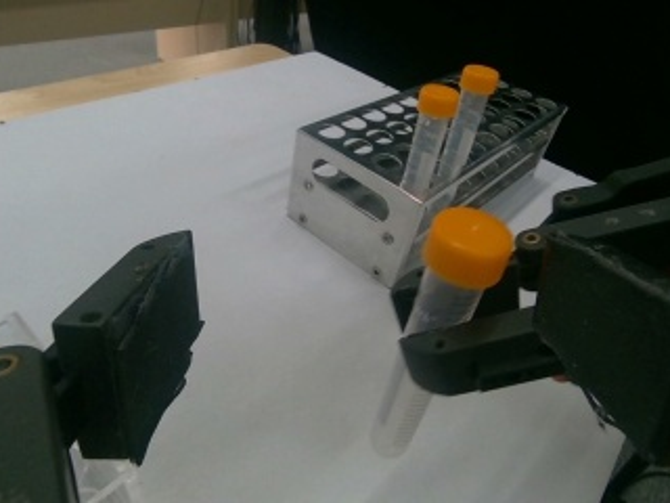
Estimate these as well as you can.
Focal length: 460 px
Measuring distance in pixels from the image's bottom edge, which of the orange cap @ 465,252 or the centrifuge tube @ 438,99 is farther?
the centrifuge tube
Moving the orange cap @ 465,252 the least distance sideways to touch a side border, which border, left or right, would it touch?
right
